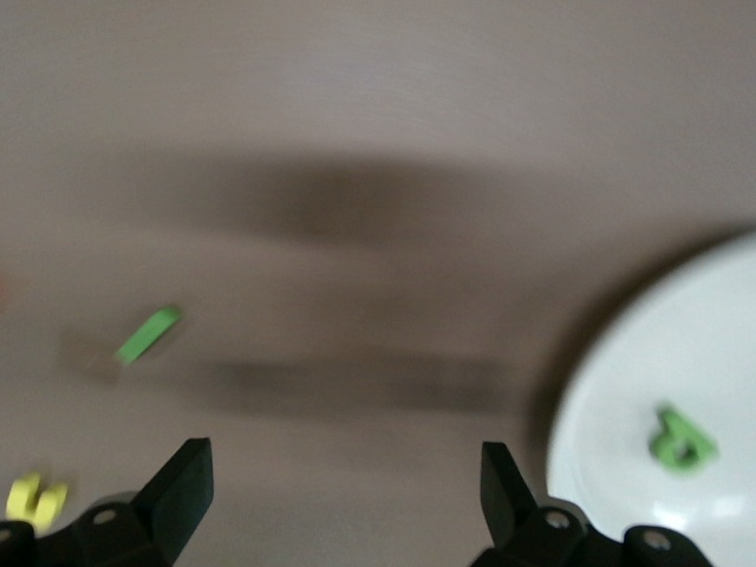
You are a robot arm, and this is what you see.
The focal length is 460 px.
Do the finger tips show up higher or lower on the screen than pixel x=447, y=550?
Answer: In the shot, the finger tips appear higher than pixel x=447, y=550.
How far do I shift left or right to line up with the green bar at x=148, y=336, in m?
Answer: Maybe 0.092 m left.
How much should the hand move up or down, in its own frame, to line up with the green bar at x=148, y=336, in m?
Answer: Go 0.033 m up.
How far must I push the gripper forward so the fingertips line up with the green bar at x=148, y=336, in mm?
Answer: Something like 43 mm.
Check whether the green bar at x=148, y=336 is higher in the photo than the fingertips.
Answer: Yes.
